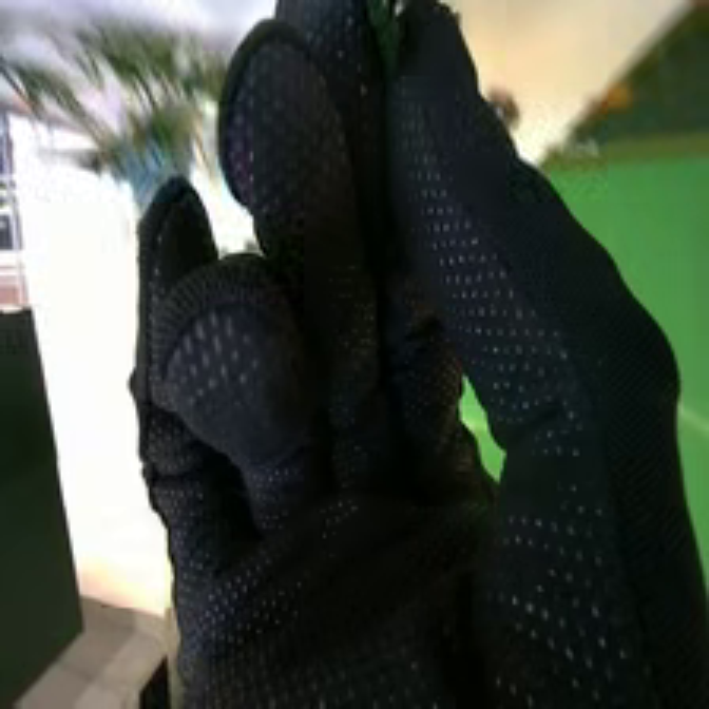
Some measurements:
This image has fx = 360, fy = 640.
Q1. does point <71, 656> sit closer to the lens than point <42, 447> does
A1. No

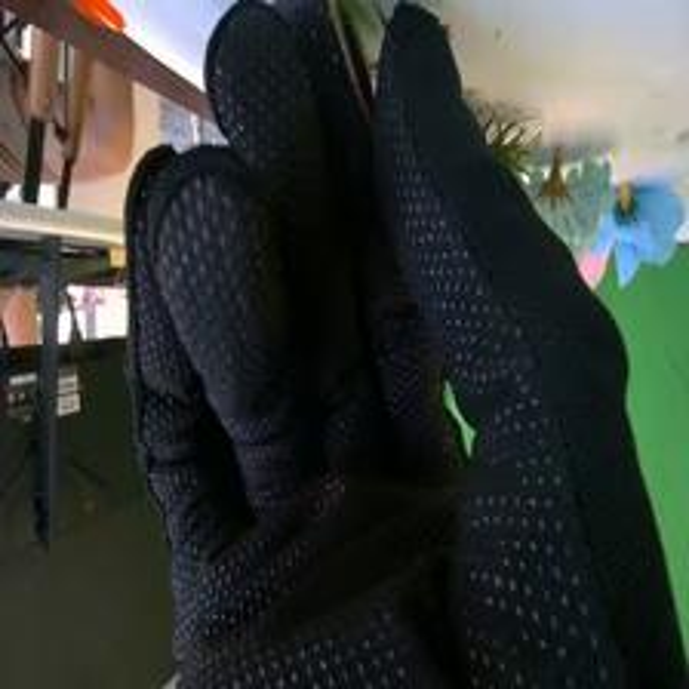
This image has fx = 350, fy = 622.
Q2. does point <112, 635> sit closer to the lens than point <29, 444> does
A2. No

